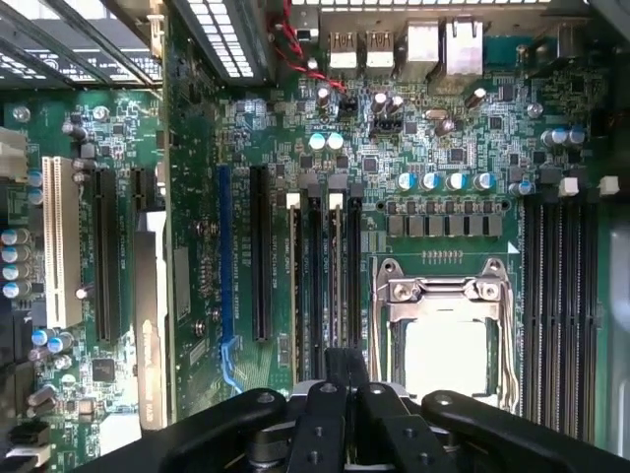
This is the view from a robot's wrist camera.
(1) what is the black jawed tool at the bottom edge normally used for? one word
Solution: Gripping
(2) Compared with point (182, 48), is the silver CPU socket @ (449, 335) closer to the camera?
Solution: no
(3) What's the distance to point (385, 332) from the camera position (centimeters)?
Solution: 20.4
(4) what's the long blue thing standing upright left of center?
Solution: a blue expansion slot
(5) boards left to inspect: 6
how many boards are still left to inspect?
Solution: There are 6 boards left to inspect.
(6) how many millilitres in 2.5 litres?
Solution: 2500 millilitres
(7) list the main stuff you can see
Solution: A green circuit board with a CPU socket, memory and expansion slots, capacitors, rear ports, red wires and a black gripper.
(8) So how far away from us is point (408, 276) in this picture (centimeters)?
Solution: 20.5
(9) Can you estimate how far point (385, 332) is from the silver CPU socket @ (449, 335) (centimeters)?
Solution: 3.3
